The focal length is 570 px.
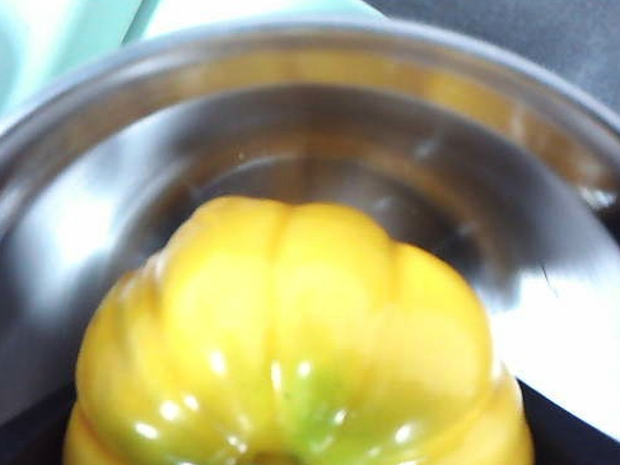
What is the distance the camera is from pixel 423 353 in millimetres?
79

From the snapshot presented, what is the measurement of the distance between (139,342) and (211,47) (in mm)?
76

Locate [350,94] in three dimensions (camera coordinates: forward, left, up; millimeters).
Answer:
(128, -9, 30)

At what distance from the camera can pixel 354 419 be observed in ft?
0.246

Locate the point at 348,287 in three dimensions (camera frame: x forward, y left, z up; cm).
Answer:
(8.0, -0.5, -0.8)

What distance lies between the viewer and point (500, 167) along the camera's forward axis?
13.2cm

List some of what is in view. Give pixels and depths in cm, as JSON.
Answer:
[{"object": "steel bowl", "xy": [294, 133], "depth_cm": 16.2}, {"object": "yellow pumpkin", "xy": [294, 349], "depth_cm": 7.5}]

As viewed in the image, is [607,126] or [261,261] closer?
[261,261]

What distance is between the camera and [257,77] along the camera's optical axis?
0.451 ft

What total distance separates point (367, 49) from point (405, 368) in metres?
0.069

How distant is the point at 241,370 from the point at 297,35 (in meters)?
0.078

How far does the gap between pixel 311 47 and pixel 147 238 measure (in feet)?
0.270

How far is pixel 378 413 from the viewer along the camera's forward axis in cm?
7.5

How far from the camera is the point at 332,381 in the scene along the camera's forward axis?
0.243 ft

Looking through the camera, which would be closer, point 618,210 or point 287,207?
point 287,207

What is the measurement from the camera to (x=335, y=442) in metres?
0.075

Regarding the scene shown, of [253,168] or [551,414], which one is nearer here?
[551,414]

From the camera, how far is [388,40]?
0.116 m
